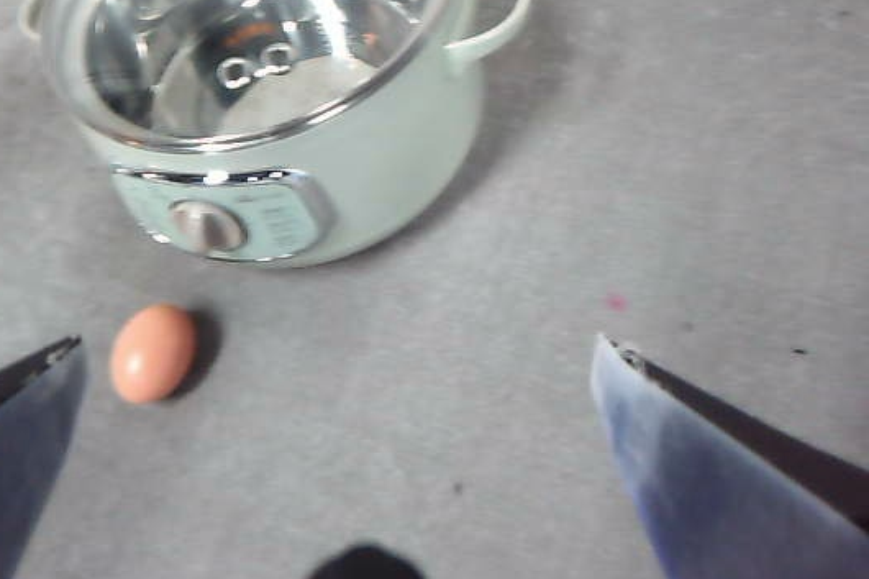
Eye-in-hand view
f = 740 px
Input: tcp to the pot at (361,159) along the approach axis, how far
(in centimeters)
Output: 24.1
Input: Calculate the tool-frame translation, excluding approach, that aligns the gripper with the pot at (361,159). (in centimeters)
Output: 0.3 to the right, 3.6 down
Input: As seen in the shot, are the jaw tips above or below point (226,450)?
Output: above
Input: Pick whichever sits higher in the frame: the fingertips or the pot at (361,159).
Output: the pot at (361,159)
